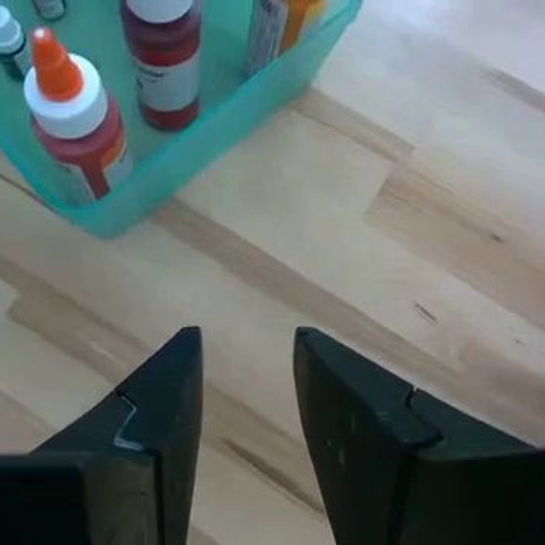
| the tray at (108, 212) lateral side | Left |
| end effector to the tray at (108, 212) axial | 114 millimeters |
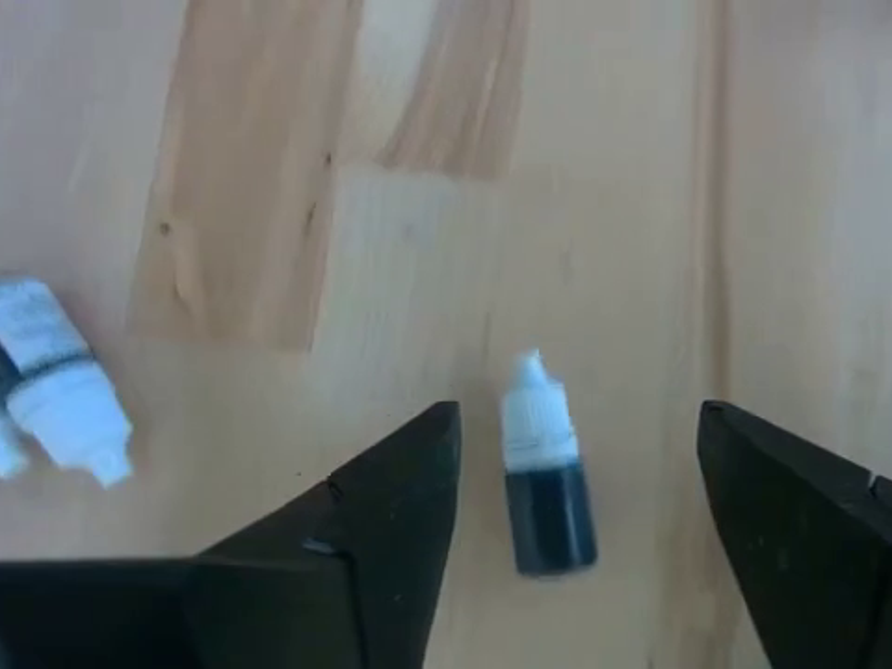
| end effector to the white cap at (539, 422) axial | 20 millimeters |
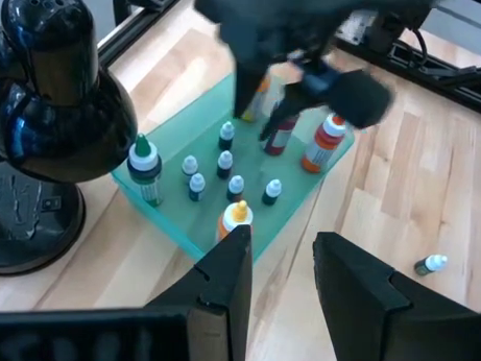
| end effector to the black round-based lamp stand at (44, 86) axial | 160 millimeters |
